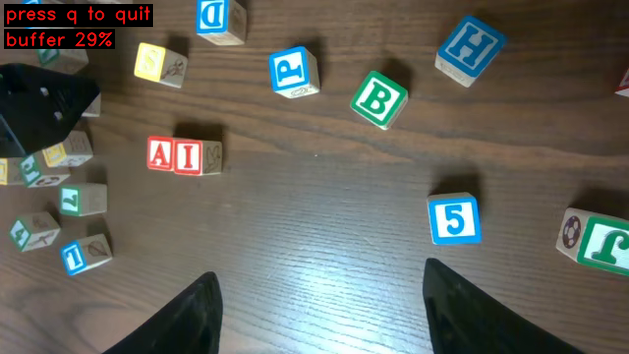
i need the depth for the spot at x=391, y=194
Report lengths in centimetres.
25.1 cm

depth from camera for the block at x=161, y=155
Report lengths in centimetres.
28.2 cm

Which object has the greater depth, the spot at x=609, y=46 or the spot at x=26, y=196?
the spot at x=26, y=196

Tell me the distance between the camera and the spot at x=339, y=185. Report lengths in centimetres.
26.4 cm

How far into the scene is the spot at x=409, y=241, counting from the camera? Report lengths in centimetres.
24.9 cm

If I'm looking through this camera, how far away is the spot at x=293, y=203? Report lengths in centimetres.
27.8 cm

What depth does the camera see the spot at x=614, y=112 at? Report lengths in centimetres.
20.4 cm

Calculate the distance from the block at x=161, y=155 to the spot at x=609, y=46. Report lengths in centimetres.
34.0 cm

